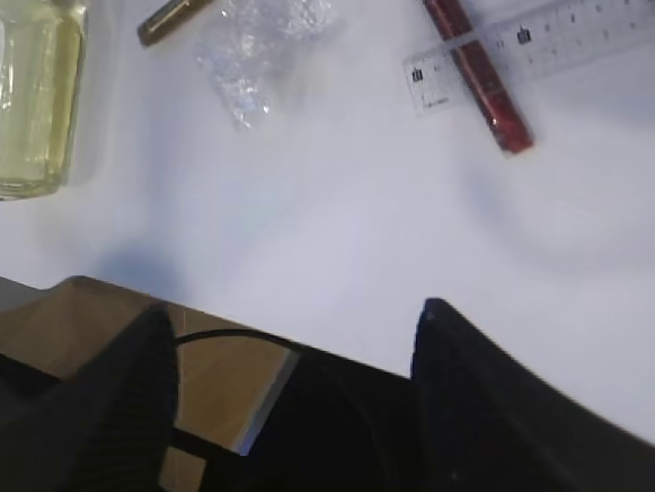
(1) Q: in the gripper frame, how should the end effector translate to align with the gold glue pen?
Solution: 0.075 m left / 0.032 m up.
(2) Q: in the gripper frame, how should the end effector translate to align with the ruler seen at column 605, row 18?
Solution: 0.133 m right / 0.046 m up.
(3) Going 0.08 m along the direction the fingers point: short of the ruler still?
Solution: Yes.
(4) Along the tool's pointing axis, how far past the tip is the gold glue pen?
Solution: 0.272 m.
